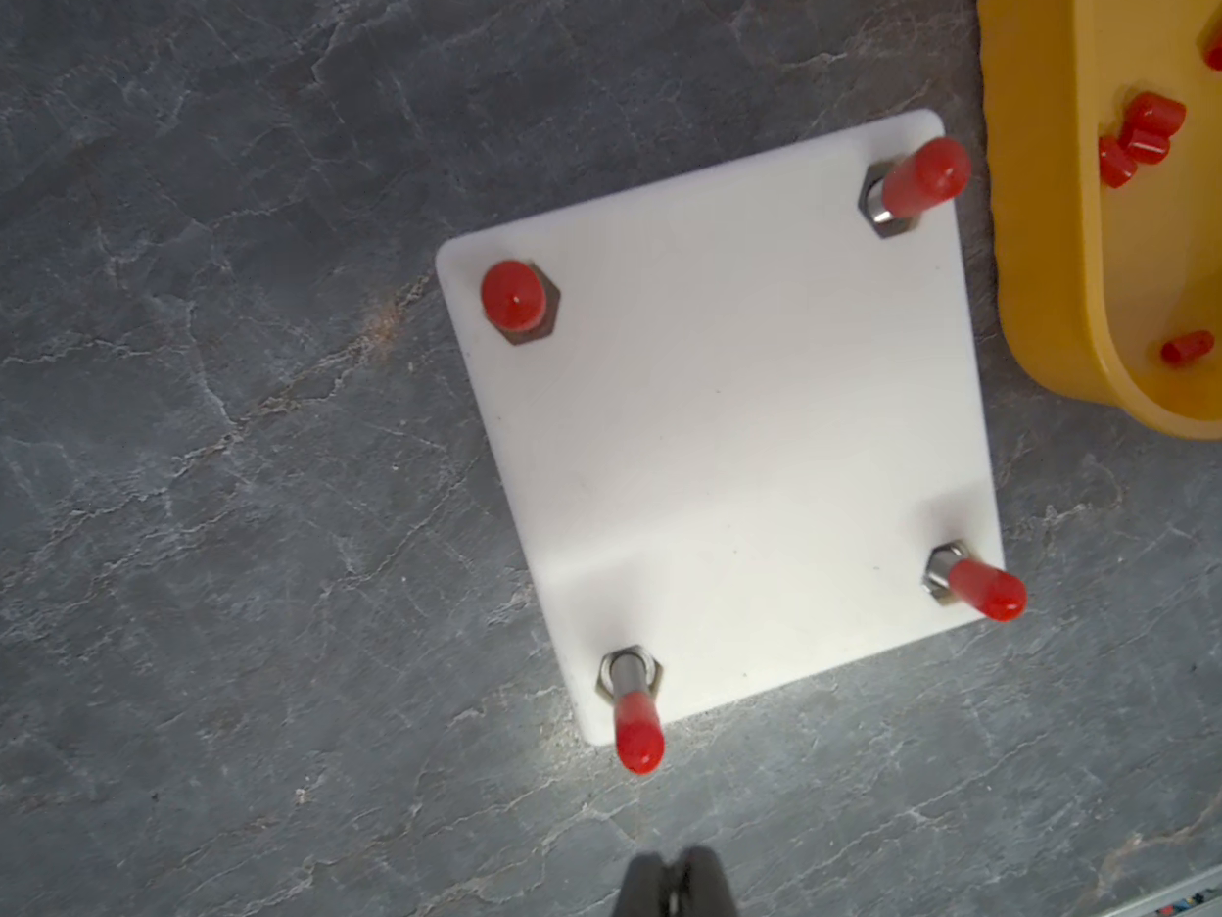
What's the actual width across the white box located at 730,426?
I'd say 10.6 centimetres.

